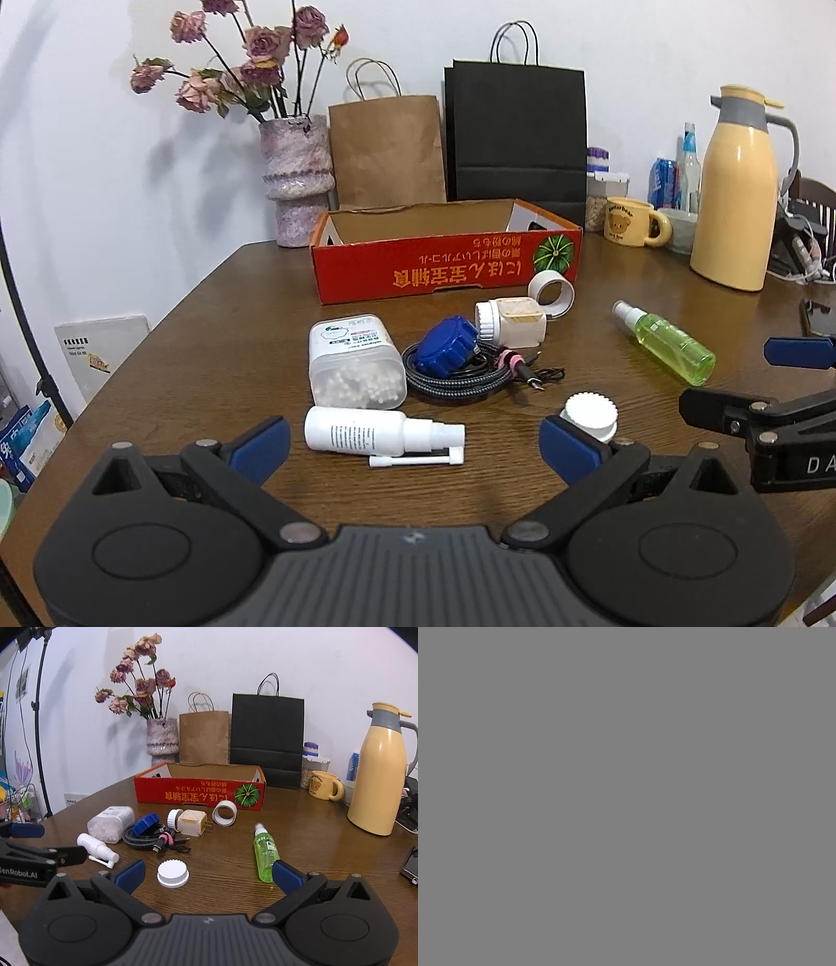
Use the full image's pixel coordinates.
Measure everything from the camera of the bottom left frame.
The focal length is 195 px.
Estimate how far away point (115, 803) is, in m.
0.500
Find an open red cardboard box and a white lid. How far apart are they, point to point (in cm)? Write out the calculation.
Open red cardboard box: pixel (200, 790), depth ≈ 45.5 cm
White lid: pixel (173, 874), depth ≈ 23.1 cm
Offset across the image ≈ 13.3 cm
Depth offset = 45.5 - 23.1 = 22.4 cm
Total distance = √(offset across the image² + depth offset²) = √(13.3² + 22.4²) = 26.1 cm
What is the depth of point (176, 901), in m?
0.208
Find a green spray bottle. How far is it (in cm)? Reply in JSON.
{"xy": [265, 854], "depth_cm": 24.7}
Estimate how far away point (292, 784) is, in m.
0.637
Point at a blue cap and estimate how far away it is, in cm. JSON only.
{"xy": [145, 823], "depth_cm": 30.6}
